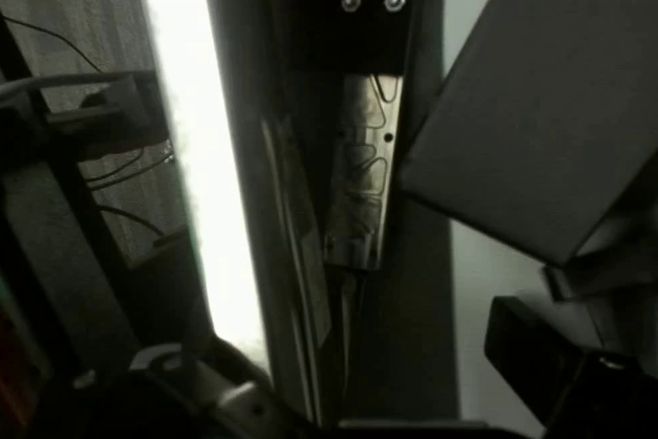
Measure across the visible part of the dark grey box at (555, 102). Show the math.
Real size ≈ 4.5 cm
Edges: (460, 53), (653, 154)
Apparent size = √((653 - 460)² + (154 - 53)²) = 218 px
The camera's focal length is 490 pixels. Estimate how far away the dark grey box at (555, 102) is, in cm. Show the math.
Depth = focal length × real size / apparent size = 490 × 4.5 / 218 = 10.1 cm
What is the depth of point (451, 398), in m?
0.184
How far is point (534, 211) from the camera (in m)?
0.113
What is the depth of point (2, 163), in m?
0.182
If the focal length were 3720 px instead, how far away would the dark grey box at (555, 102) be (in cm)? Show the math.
Depth = focal length × real size / apparent size = 3720 × 4.5 / 218 = 76.8 cm
